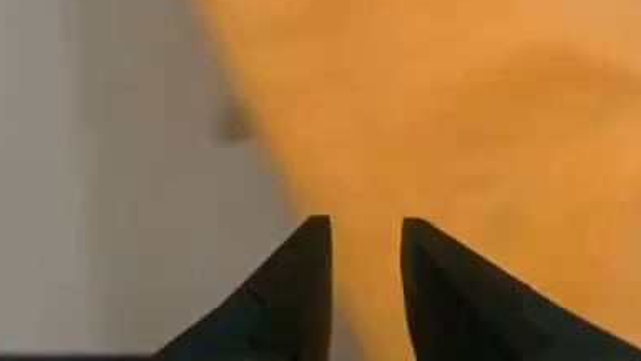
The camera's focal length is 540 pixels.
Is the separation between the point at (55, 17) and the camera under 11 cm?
no
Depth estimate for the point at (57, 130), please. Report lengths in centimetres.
19
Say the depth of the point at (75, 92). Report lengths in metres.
0.19
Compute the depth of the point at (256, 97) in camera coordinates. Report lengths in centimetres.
19
